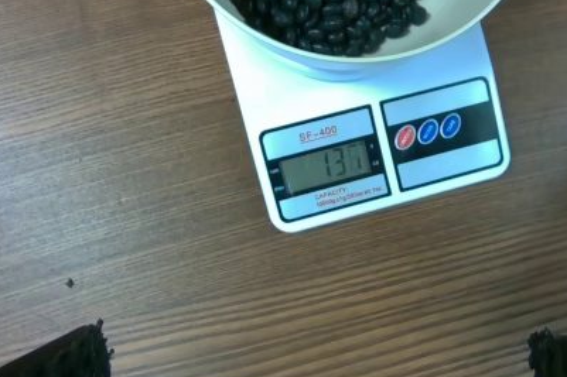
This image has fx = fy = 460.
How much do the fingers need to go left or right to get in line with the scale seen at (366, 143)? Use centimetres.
2.0 centimetres to the right
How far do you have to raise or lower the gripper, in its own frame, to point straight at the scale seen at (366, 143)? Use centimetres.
2.1 centimetres down
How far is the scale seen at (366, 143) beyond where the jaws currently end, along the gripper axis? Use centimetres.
roughly 18.6 centimetres
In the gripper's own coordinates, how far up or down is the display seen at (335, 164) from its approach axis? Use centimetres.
3.2 centimetres down
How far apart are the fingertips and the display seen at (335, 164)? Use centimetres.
roughly 18.3 centimetres
